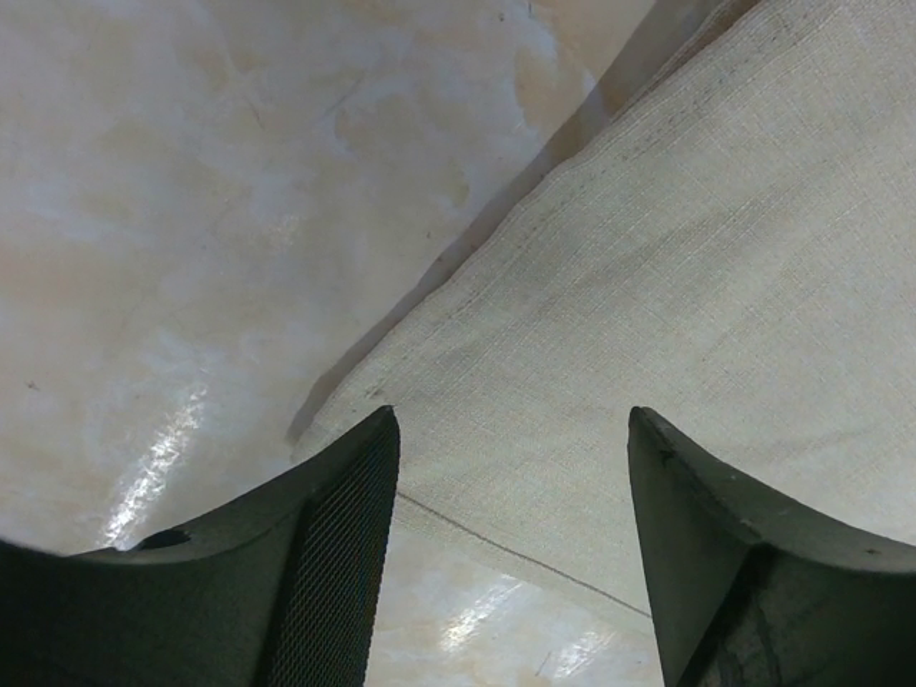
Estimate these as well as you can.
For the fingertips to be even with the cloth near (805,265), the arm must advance 5.7 cm.
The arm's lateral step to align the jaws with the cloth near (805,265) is 8.8 cm right.
